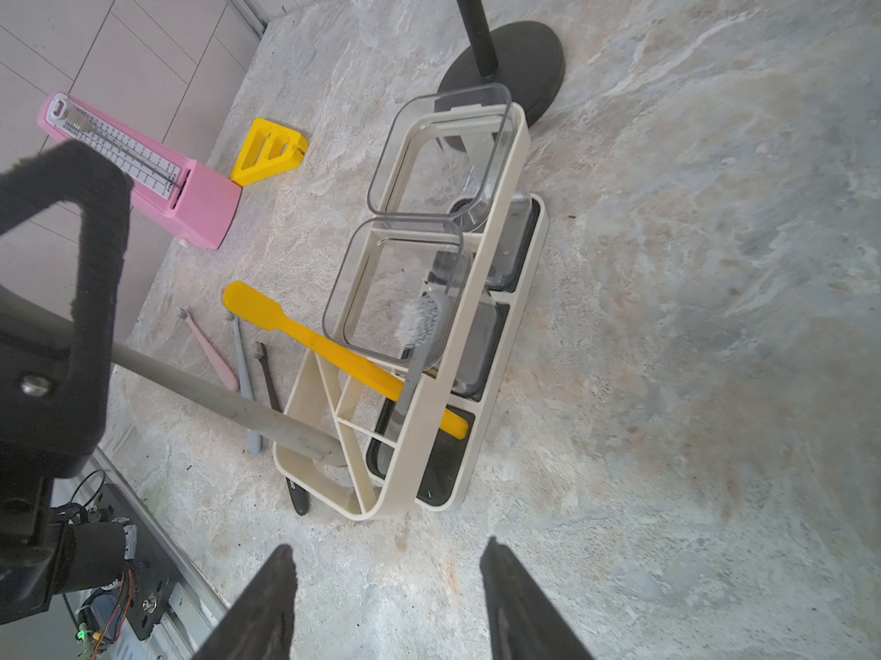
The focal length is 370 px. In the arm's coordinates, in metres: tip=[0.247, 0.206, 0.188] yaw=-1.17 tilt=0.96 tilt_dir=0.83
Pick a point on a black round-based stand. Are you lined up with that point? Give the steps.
Black round-based stand: pixel (514, 56)
Going straight down, the gripper lands at: (533, 531)
Gap right in the image ≈ 0.037 m, after correcting for the viewing angle (in raw pixels, the point is left of the landing spot)
Gap up in the image ≈ 0.362 m
Image right, in the arm's axes = (cos(yaw), sin(yaw)) = (cos(-1.17), sin(-1.17)) = (0.390, -0.921)
Image up, in the arm's axes = (-sin(yaw), cos(yaw)) = (0.921, 0.390)
Move = gap right × image right + gap up × image up = 0.037 × (0.390, -0.921) + 0.362 × (0.921, 0.390) = (0.348, 0.107) m
Goal = tip + move = (0.247, 0.206) + (0.348, 0.107) = (0.595, 0.313) m
Distance to move = √(0.348² + 0.107²) = 0.364 m
Lined up (within 0.02 m)? 0.364 ≥ 0.02, so no
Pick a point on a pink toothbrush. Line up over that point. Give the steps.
Pink toothbrush: pixel (221, 367)
Going straight down, the gripper lands at: (533, 531)
Gap right in the image ≈ -0.340 m
Gap up in the image ≈ 0.158 m
Image right, in the arm's axes = (cos(yaw), sin(yaw)) = (cos(-1.17), sin(-1.17)) = (0.390, -0.921)
Image up, in the arm's axes = (-sin(yaw), cos(yaw)) = (0.921, 0.390)
Move = gap right × image right + gap up × image up = -0.340 × (0.390, -0.921) + 0.158 × (0.921, 0.390) = (0.013, 0.375) m
Goal = tip + move = (0.247, 0.206) + (0.013, 0.375) = (0.260, 0.581) m
Distance to move = √(0.013² + 0.375²) = 0.375 m
Lined up before the move (within 0.02 m)? 0.375 ≥ 0.02, so no
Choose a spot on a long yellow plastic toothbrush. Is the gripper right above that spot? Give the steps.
Long yellow plastic toothbrush: pixel (243, 298)
Going straight down, the gripper lands at: (533, 531)
Gap right in the image ≈ -0.067 m
Gap up in the image ≈ 0.086 m
Image right, in the arm's axes = (cos(yaw), sin(yaw)) = (cos(-1.17), sin(-1.17)) = (0.390, -0.921)
Image up, in the arm's axes = (-sin(yaw), cos(yaw)) = (0.921, 0.390)
Move = gap right × image right + gap up × image up = -0.067 × (0.390, -0.921) + 0.086 × (0.921, 0.390) = (0.053, 0.095) m
Goal = tip + move = (0.247, 0.206) + (0.053, 0.095) = (0.300, 0.301) m
Distance to move = √(0.053² + 0.095²) = 0.109 m
Lined up (within 0.02 m)? 0.109 ≥ 0.02, so no
